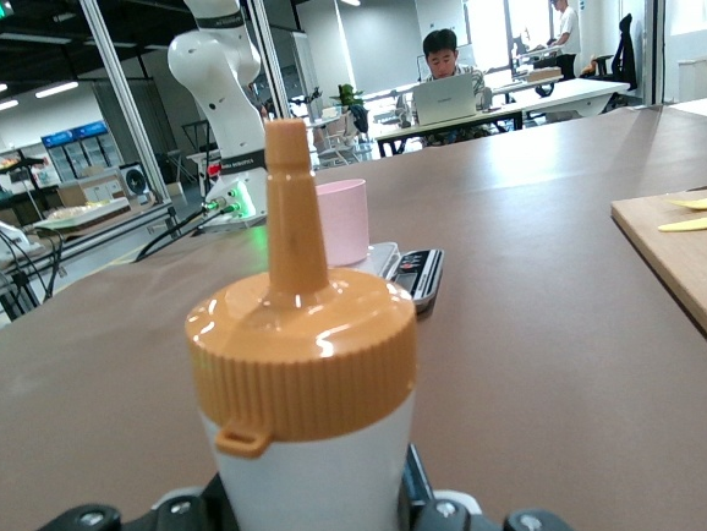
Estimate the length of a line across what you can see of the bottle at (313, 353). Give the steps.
Actual size ≈ 4.8 cm
Endpoints: (191, 353), (415, 353)
Apparent size = 415 − 191 = 224 px
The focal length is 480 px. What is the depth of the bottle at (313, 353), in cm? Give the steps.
Distance from the camera = focal length × actual size ÷ apparent size = 480 × 4.8 ÷ 224 = 10.3 cm
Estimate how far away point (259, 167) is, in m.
1.076
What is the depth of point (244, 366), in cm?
9.3
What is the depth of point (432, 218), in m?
0.771
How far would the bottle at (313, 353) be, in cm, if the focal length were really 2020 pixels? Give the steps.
Distance from the camera = focal length × actual size ÷ apparent size = 2020 × 4.8 ÷ 224 = 43.3 cm
